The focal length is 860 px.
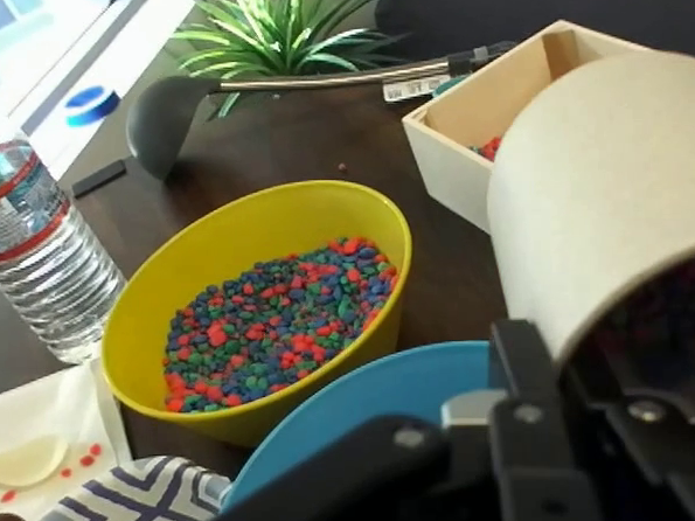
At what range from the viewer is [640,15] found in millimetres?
1582

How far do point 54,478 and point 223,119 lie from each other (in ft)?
1.25

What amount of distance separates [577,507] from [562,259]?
65 millimetres

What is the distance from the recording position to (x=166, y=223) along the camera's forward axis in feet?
2.23

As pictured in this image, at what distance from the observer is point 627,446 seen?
0.12 meters

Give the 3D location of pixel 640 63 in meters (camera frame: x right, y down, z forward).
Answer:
(0.062, -0.042, 0.179)

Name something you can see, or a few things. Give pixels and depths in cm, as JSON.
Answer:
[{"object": "blue bowl", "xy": [383, 387], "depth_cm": 38.3}, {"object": "yellow bowl", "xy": [219, 241], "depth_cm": 53.0}, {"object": "white mug", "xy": [652, 160], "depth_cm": 15.1}]

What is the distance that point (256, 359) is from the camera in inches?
19.30

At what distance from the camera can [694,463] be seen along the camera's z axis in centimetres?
11.1

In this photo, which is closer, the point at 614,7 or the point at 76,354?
the point at 76,354

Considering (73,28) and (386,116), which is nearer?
(386,116)

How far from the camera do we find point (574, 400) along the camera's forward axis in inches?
5.61

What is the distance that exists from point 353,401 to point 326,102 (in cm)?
40.7

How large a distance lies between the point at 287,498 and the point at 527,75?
0.51 m

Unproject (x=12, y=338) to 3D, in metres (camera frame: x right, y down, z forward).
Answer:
(-0.246, 0.058, 0.643)

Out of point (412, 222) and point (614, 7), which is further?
point (614, 7)

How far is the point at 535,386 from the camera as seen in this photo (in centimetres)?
13.8

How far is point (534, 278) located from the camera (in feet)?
0.53
